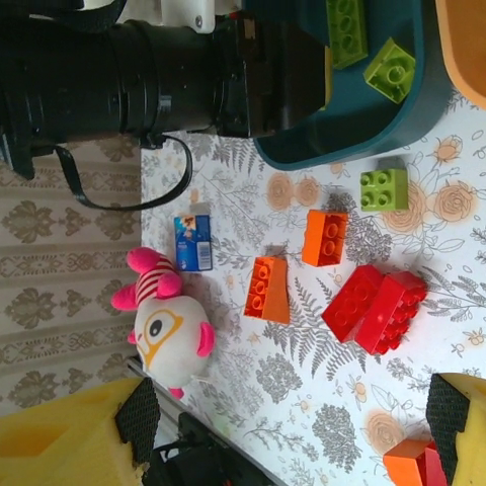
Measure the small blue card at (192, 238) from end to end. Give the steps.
True size ~ 7.1 cm
Endpoints: (191, 216), (194, 271)
Size in pixels = sqrt((194 - 191)**2 + (271 - 216)**2) = 55 px
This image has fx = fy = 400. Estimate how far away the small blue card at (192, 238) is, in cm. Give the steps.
Depth = focal length * true size / size in pixels = 400 * 7.1 / 55 = 51.6 cm
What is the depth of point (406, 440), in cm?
31.6
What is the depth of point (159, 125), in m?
0.208
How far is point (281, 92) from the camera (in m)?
0.232
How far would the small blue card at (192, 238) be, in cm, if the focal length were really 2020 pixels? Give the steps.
Depth = focal length * true size / size in pixels = 2020 * 7.1 / 55 = 260.8 cm
